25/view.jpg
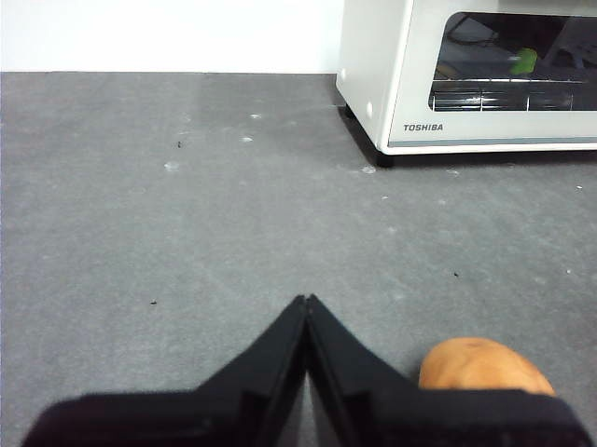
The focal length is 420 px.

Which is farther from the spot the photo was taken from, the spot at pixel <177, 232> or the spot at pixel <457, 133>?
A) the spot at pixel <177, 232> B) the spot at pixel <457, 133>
B)
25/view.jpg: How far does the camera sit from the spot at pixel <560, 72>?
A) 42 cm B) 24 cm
A)
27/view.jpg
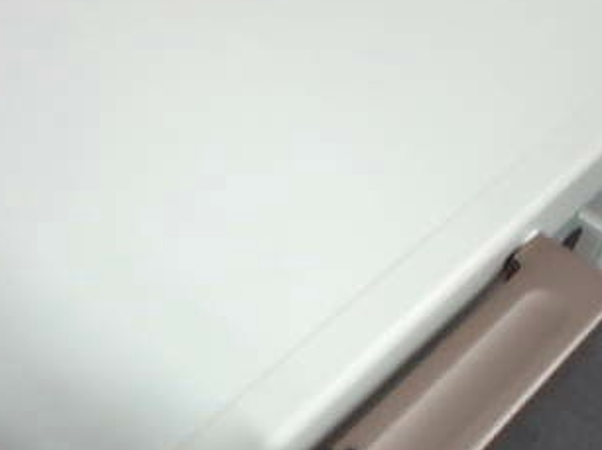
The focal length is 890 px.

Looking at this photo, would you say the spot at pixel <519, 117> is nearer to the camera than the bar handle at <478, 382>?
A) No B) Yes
A)
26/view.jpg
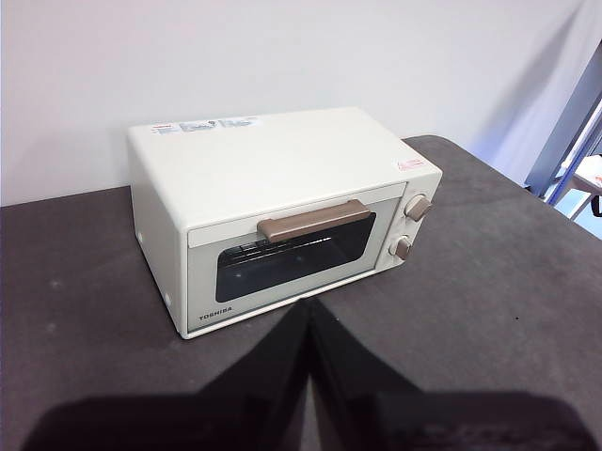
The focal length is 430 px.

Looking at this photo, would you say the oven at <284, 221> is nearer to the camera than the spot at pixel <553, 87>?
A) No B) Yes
B)
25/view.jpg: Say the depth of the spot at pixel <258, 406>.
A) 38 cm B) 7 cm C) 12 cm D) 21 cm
B)
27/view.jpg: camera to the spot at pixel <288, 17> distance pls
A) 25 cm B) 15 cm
A)
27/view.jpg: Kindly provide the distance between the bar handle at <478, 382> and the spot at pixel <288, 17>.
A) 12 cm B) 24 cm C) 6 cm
A)
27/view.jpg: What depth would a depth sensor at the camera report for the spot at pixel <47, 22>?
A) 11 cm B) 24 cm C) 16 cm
B)
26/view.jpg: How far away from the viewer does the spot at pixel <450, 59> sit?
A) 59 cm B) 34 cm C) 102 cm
C)
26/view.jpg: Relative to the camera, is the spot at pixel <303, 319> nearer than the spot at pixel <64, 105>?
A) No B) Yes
B)
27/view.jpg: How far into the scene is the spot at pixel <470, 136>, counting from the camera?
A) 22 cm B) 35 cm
A)
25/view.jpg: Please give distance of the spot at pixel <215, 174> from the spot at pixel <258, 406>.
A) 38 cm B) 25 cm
A)
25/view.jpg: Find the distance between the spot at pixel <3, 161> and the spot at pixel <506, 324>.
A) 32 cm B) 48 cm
B)
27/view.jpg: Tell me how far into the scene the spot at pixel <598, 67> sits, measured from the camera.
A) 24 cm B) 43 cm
A)
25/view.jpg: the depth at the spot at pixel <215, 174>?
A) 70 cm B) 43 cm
B)
